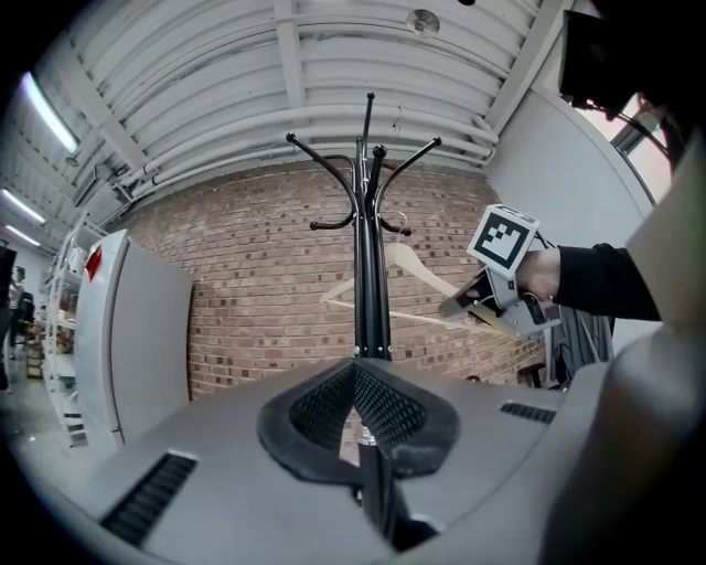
shallower of the point at 300,132 and the point at 507,289	point at 507,289
straight-line distance the point at 300,132 to the point at 455,263 (cm)	149
the point at 299,331 depth estimate (cm)	85
camera-to-point at 455,263 distance (cm)	103
